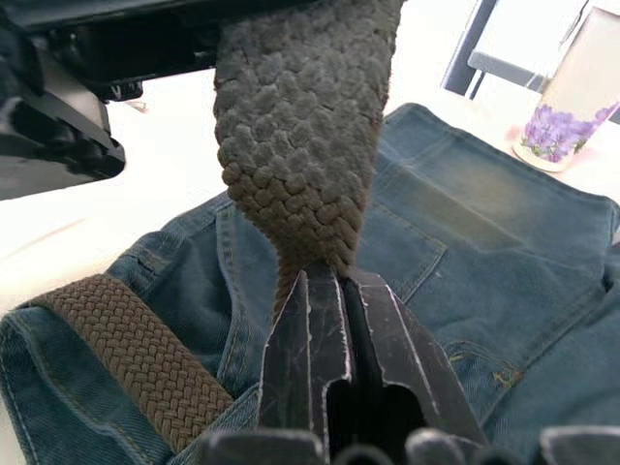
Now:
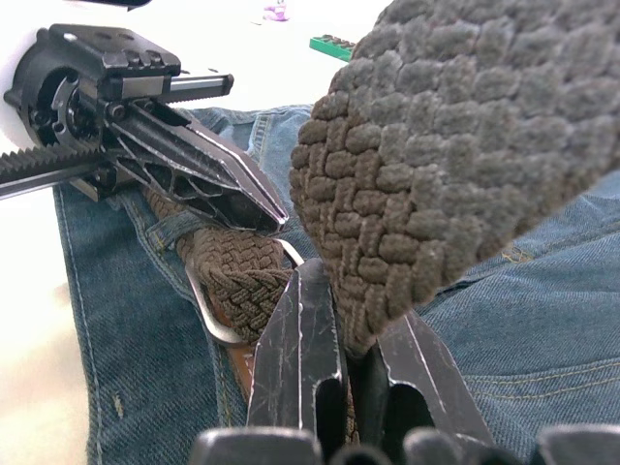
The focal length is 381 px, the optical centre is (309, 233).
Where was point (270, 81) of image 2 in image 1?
[212, 138]
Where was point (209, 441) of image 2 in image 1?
on the gripper
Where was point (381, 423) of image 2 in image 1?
on the gripper
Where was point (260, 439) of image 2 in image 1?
on the gripper
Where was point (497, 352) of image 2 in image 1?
out of view
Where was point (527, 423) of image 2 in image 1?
out of view
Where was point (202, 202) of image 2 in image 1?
out of view
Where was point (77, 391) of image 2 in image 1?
out of view
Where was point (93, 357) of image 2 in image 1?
out of view
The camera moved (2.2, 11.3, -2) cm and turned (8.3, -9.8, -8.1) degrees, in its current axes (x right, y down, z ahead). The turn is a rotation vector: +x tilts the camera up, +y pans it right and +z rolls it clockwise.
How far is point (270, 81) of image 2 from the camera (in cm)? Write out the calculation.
Match in image 1: (212, 138)
Lens distortion: small
Without the rotation = (212, 138) rotated by (-8.3, 9.8, 8.1) degrees = (290, 189)
Shift in y = 189 - 81 = 108 px
Pixels from centre = 189 - 233 = -44 px
Depth = (focal length * move down - pixels from centre * move ahead) / shift = (381 * 11.3 - (-44) * (-2)) / 108 = (4305.3 - 88) / 108 = 4217.3 / 108 = 39.0 cm
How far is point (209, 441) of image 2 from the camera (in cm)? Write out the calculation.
Match in image 1: it moves with the camera, so can't triangulate
Depth by eye: about 4.7 cm
